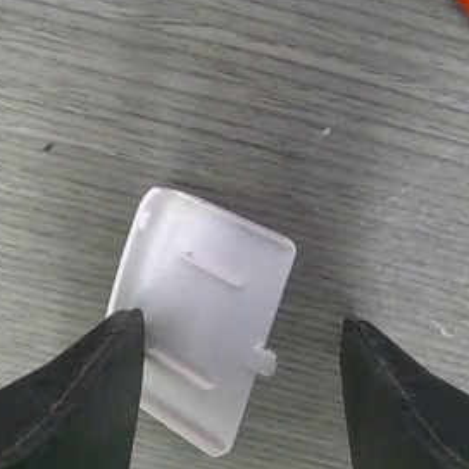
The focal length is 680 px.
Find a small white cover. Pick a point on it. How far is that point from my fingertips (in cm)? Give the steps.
Where the fingertips would meet: pixel (239, 332), depth ~ 14.9 cm
Small white cover: pixel (206, 269), depth ~ 14.2 cm
Ahead = object depth - fingertip depth = 14.2 - 14.9 = -0.7 cm
Right of the fingertips ~ -0.7 cm
Down from the fingertips ~ -1.4 cm
Straight-line distance = sqrt(ahead**2 + right**2 + down**2) = sqrt((-0.7)**2 + (-0.7)**2 + (-1.4)**2) = 1.7 cm
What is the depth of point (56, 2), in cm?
13.8
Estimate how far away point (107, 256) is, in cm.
14.9
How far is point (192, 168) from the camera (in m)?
0.145
